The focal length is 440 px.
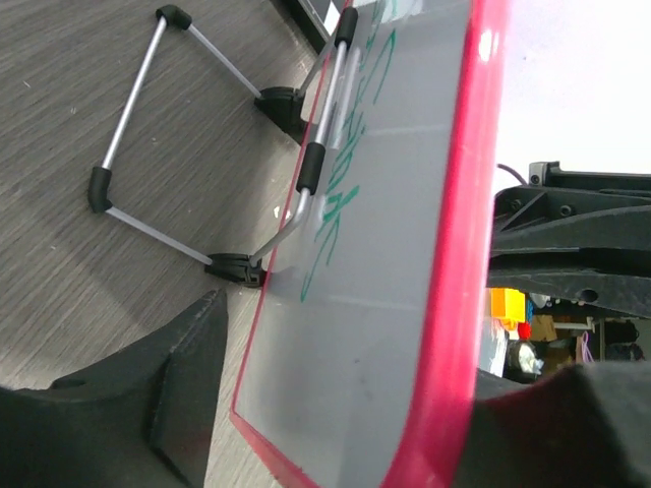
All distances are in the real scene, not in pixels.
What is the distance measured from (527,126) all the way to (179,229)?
2.415ft

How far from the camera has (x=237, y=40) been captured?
35.5 centimetres

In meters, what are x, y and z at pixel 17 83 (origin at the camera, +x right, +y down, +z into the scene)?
(-0.158, -0.082, 0.212)

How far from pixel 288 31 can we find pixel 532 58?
50.5 cm

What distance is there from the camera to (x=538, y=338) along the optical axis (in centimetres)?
496.7

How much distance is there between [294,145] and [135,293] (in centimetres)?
21.2

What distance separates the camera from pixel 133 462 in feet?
0.21

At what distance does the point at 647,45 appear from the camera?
2.216 ft

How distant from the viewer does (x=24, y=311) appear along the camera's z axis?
21.0 cm

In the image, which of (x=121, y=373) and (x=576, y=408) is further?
(x=121, y=373)

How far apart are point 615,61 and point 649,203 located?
616 mm

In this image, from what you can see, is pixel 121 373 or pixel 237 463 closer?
pixel 121 373

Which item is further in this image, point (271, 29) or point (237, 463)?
point (271, 29)

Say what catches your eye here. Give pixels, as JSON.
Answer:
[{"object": "wire stand", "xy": [132, 102]}]

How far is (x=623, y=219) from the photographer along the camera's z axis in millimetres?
221

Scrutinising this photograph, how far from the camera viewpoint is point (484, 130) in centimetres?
8.5

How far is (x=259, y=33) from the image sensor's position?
1.242ft

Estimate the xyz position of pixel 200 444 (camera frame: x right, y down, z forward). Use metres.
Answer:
(-0.032, 0.051, 0.108)
